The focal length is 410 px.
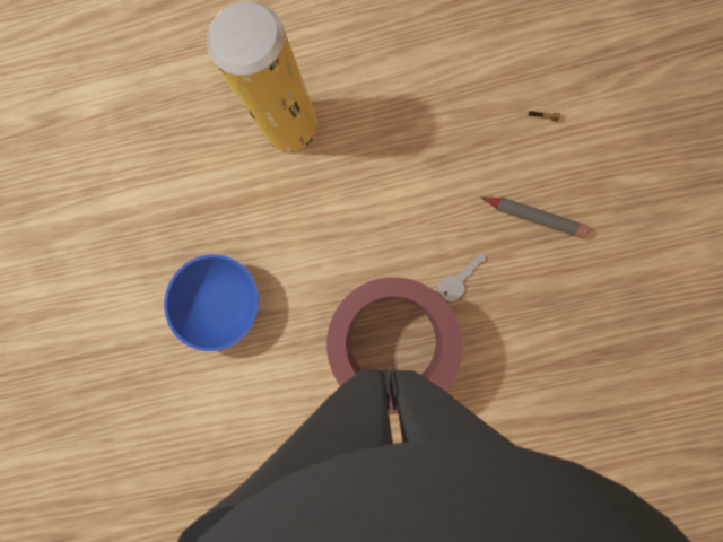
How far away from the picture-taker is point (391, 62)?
404 mm

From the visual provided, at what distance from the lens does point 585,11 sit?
396 millimetres

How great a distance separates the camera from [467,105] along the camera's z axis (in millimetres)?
393

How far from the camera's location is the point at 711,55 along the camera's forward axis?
15.05 inches

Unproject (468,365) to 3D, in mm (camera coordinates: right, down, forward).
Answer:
(95, 84, 365)

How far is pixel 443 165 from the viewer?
388 millimetres

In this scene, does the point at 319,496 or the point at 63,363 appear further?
the point at 63,363

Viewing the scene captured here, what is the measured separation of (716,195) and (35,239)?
0.64 metres

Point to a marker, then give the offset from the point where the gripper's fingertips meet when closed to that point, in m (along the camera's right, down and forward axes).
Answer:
(538, 216), offset (0.148, -0.081, 0.236)

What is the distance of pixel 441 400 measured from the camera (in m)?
0.11

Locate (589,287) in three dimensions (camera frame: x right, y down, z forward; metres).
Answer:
(0.202, 0.015, 0.365)

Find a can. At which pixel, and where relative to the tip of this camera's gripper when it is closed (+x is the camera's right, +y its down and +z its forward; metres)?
(263,72), offset (-0.073, -0.165, 0.146)

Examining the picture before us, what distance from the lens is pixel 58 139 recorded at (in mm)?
419

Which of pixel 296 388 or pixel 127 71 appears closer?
pixel 296 388

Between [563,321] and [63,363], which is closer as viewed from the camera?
[563,321]

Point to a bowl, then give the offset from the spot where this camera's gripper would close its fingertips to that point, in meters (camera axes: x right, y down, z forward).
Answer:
(210,303), offset (-0.149, -0.003, 0.256)

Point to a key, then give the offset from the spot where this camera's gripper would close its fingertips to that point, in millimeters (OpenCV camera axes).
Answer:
[456, 281], offset (78, -23, 243)

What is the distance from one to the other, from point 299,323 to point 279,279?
46mm

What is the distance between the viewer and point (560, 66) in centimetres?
39.1

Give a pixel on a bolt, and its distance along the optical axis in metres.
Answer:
(545, 115), 0.381 metres

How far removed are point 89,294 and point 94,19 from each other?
0.29 meters

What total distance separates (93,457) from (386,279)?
0.32m
